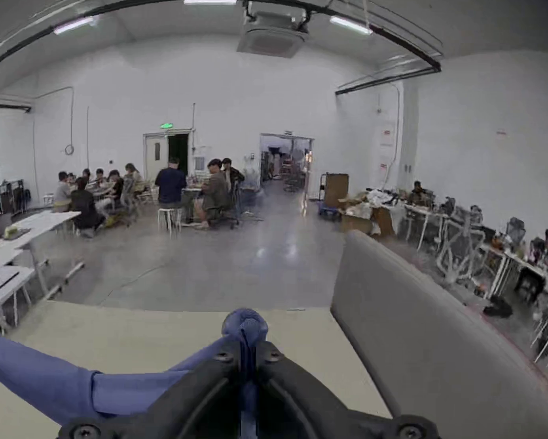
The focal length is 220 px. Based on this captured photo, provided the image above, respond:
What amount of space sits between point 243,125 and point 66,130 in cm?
581.1

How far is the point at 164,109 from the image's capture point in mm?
5584

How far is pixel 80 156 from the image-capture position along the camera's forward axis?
5.15 meters

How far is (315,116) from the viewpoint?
6.72 metres

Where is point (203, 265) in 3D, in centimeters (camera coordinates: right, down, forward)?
(-88.8, 57.6, 272.2)

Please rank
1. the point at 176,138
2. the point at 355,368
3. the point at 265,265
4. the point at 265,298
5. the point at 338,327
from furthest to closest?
1. the point at 176,138
2. the point at 265,265
3. the point at 265,298
4. the point at 338,327
5. the point at 355,368

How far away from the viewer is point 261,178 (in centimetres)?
708.4

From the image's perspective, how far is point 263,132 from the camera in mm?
6515

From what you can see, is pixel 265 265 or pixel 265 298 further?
pixel 265 265

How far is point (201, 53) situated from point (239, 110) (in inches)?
86.24

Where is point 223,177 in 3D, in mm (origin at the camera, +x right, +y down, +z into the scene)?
(-908, -781, 4037)

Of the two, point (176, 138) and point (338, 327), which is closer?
point (338, 327)

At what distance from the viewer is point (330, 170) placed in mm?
7352

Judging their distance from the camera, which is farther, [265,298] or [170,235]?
[170,235]

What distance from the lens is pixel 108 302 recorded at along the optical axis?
168.7 centimetres

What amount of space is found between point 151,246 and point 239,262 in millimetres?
1457

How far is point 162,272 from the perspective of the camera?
2404mm

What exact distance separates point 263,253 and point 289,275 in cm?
70.0

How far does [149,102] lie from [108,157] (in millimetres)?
2060

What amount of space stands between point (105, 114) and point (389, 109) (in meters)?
9.00

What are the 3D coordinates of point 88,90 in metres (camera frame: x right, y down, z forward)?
(-5.507, -4.309, 4.642)

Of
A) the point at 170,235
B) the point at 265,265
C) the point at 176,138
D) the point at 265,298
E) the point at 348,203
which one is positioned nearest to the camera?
the point at 265,298

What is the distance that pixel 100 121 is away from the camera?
5090 mm
